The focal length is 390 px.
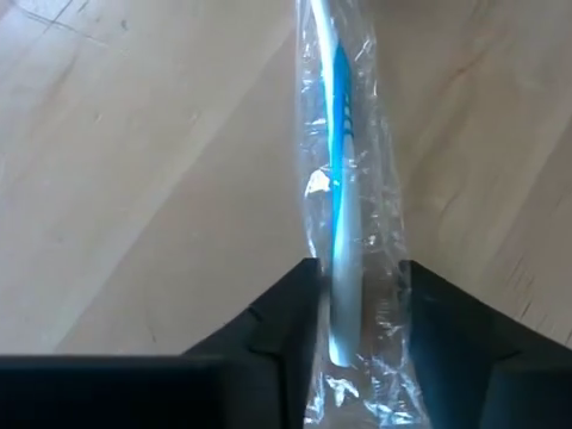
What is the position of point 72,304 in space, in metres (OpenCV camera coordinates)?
(-0.058, 0.024, 0.110)

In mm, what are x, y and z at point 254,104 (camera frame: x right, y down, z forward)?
(-9, -32, 115)

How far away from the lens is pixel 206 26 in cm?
12.2

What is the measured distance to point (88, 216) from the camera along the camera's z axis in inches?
4.49

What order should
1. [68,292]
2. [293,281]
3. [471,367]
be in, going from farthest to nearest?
[68,292] > [293,281] > [471,367]

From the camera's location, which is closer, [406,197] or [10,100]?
[406,197]

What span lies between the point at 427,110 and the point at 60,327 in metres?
0.118

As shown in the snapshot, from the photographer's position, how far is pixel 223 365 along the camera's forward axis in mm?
36

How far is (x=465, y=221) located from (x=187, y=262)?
3.01 inches

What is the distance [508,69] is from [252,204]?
0.278ft

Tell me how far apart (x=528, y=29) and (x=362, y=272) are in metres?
0.090

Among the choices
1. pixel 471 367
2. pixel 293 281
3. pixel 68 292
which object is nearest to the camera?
pixel 471 367

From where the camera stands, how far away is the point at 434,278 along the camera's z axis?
0.288 feet

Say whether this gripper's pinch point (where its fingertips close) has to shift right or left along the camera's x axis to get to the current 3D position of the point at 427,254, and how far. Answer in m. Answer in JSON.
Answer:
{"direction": "right", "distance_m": 0.017}

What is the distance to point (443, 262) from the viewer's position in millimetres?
99

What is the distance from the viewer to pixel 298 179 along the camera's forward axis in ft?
0.356

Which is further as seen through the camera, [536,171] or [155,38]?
[155,38]

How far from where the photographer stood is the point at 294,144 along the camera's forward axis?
111 millimetres

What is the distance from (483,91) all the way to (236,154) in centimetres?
7.4

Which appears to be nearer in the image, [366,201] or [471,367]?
[471,367]

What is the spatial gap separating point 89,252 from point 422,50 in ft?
0.367

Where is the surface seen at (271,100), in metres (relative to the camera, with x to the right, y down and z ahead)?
(-0.004, -0.033, 0.115)

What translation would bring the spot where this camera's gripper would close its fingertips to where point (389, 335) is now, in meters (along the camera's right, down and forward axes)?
(0.004, 0.009, -0.017)

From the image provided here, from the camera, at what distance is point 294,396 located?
72mm

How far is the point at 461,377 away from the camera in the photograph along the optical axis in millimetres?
65

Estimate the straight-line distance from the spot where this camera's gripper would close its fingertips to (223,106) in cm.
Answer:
6.5

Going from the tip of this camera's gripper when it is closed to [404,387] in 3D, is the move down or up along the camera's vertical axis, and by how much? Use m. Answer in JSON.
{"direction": "down", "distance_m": 0.021}
